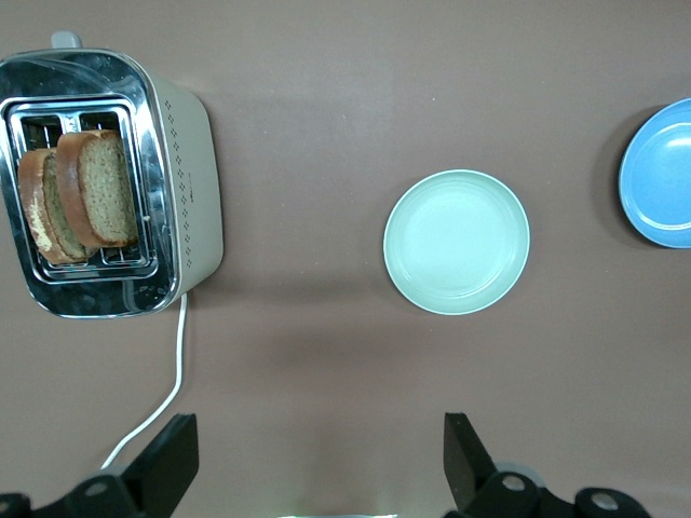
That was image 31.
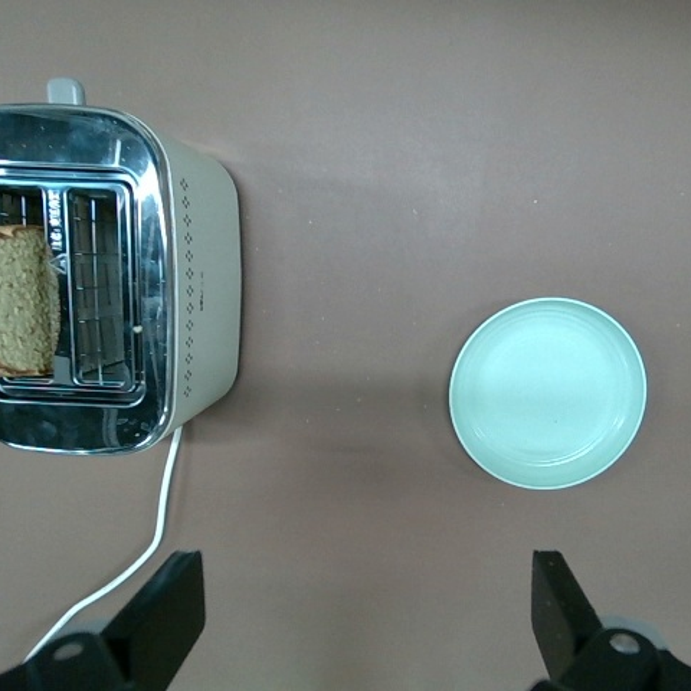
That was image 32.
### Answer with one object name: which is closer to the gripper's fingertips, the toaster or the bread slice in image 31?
the bread slice

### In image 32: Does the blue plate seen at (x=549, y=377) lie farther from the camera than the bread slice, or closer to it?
farther

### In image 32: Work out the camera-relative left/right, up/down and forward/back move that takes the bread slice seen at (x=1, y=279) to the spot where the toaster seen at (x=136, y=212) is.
right: 8.3 centimeters, up: 4.9 centimeters, forward: 1.5 centimeters

